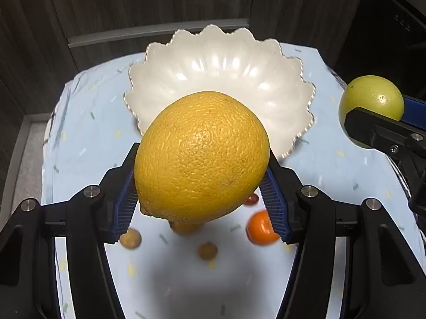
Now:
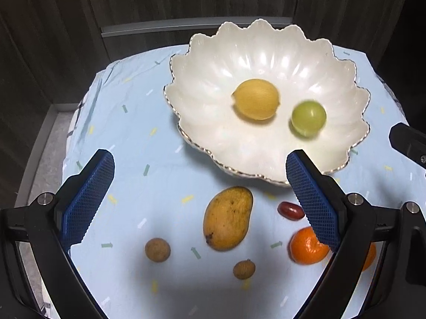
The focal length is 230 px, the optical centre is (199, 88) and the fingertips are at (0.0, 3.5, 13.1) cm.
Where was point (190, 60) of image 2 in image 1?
[147, 67]
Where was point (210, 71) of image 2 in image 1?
[166, 76]
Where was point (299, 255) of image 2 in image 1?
[256, 236]
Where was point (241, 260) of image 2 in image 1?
[203, 242]
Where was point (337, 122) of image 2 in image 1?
[284, 115]
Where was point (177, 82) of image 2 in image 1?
[136, 88]
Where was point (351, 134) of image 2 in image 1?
[296, 125]
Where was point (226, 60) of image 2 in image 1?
[181, 65]
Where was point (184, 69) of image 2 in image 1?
[142, 76]
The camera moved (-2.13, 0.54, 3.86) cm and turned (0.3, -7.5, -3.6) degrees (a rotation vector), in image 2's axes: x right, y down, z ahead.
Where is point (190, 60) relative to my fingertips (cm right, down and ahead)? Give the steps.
Match in image 1: (147, 67)
Lens distortion: too large to triangulate
Depth ≈ 34.7 cm
Right of the camera ≈ -1.4 cm
Down from the camera ≈ -4.4 cm
Offset = (right, down, depth) − fingertips = (-1.4, -4.4, 34.7) − (0.0, 3.5, 13.1) = (-1.4, -7.9, 21.6) cm
Between the fingers? no
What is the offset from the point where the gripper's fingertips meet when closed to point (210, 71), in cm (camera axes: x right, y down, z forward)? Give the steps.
Match in image 1: (166, 76)
Lens distortion: small
Without the rotation = (166, 76) rotated by (-0.3, 7.5, 3.6) degrees = (197, 76)
Parallax in x = 197 − 210 = -13 px
Pixels from centre = 197 − 199 = -2 px
Depth = (focal length × move right − pixels from centre × move ahead) ÷ parallax = (230 × (-2.13) − (-2) × 3.86) ÷ (-13) = (-489.9 − (-7.72)) ÷ (-13) = -482.18 ÷ (-13) = 37.1 cm
Right of the camera = (x − centre x) × depth ÷ focal length = (210 − 199) × 37.1 ÷ 230 = 1.8 cm
Down from the camera = (y − centre y) × depth ÷ focal length = (71 − 88) × 37.1 ÷ 230 = -2.7 cm
Offset = (right, down, depth) − fingertips = (1.8, -2.7, 37.1) − (0.0, 3.5, 13.1) = (1.8, -6.2, 24.0) cm
Between the fingers? no
